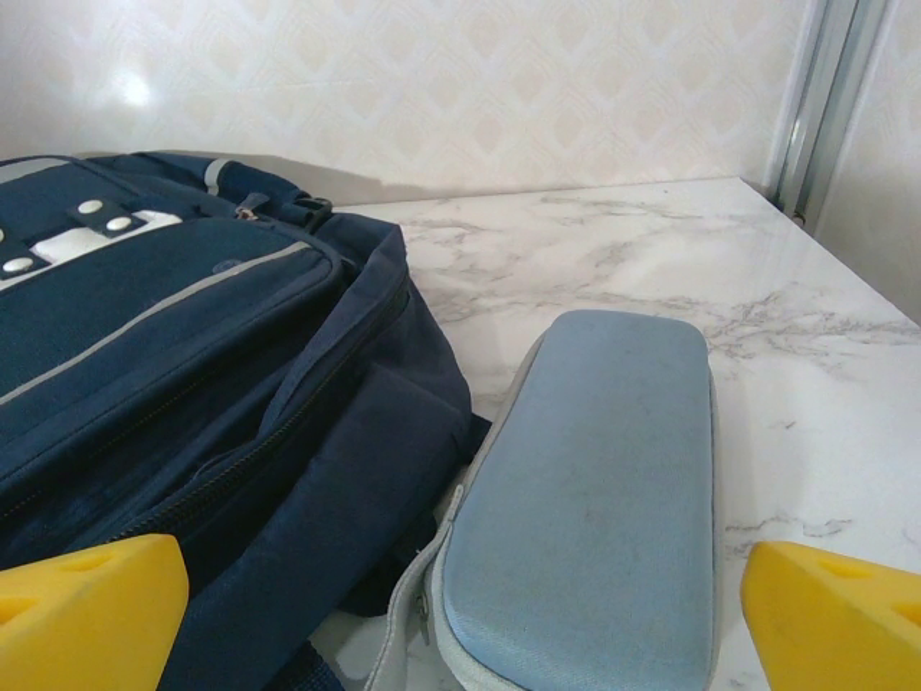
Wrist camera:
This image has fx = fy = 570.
1. Is the zip at column 183, row 510 lost if only the left half of the frame is kept?
[1] yes
[2] no
[2] no
2. Which side of the photo is the bag at column 232, row 377 not on, right or left?
[1] left
[2] right
[2] right
